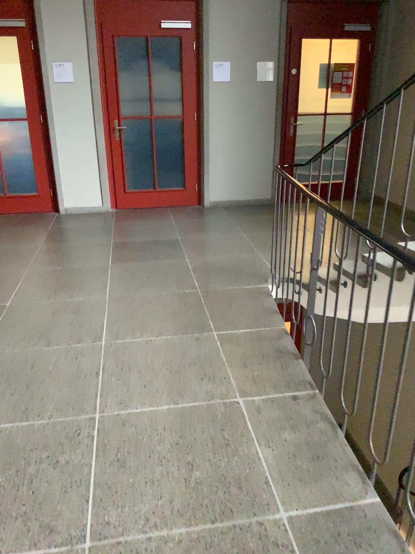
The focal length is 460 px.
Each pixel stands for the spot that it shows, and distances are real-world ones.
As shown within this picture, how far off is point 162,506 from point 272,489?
16.7 inches

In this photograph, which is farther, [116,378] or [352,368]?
[116,378]

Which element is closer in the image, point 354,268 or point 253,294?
point 354,268

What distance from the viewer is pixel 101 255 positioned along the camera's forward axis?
423 centimetres

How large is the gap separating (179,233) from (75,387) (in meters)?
2.75

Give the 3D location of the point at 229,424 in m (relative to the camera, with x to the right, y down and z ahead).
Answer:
(0.10, 0.70, 2.11)

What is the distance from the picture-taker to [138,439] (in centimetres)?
201

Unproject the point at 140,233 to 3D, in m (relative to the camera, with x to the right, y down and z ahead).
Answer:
(-0.70, -0.39, 4.88)

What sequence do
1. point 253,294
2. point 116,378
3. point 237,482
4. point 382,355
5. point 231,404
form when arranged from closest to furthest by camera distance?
1. point 382,355
2. point 237,482
3. point 231,404
4. point 116,378
5. point 253,294

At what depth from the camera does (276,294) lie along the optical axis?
3.23m

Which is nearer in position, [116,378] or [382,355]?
[382,355]

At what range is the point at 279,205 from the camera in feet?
10.4

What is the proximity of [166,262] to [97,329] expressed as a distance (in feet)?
4.19

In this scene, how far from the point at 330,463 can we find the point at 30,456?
1242mm

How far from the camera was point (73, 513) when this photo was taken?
165 centimetres

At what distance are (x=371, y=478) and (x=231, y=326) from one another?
136 centimetres

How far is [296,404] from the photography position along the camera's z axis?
88.0 inches

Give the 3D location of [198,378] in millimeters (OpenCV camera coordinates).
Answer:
(-41, 573, 2445)

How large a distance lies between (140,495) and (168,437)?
1.07 feet

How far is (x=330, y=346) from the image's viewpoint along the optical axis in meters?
2.18

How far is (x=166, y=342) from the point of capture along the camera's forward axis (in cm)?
279

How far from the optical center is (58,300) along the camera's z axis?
10.9 ft

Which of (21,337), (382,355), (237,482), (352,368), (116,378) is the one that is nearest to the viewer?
(382,355)
